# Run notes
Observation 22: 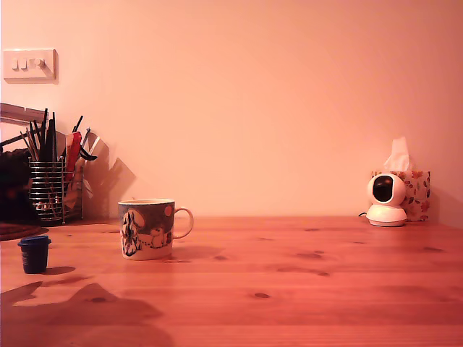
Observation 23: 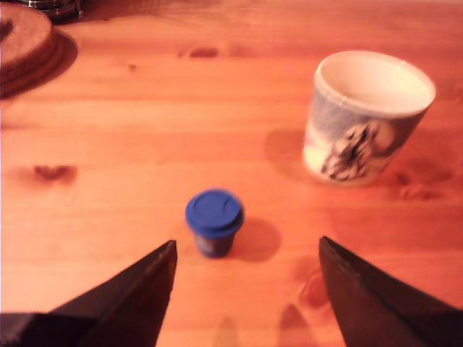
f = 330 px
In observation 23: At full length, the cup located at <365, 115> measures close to 4.2 inches.
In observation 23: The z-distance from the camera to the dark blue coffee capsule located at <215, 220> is 6.9 inches.
